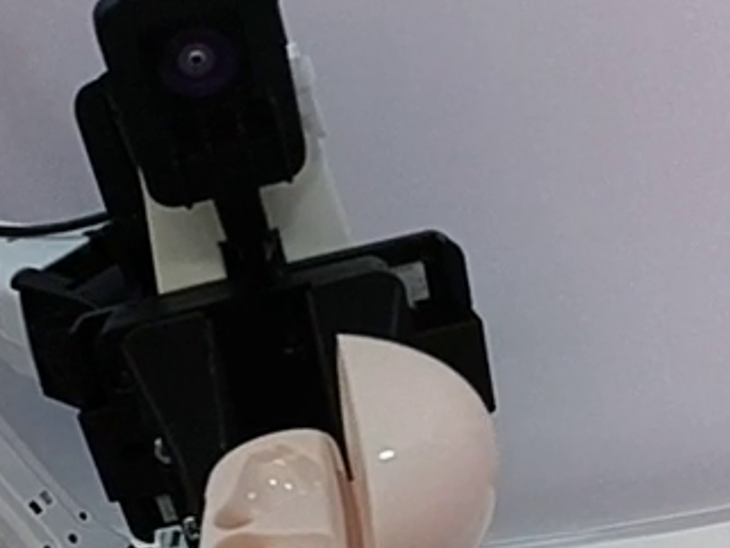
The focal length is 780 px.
pixel (560,324) further from lens than pixel (114,426)
Reply YES or NO.

YES

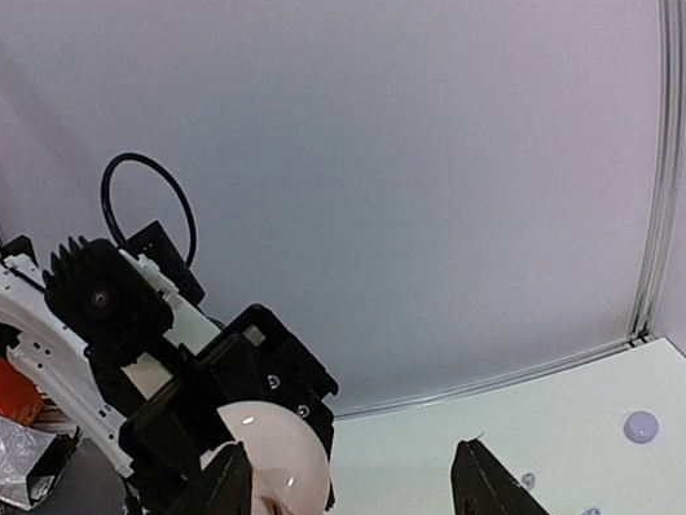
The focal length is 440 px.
pixel (475,84) further from lens than pixel (322,306)
Reply YES or NO.

NO

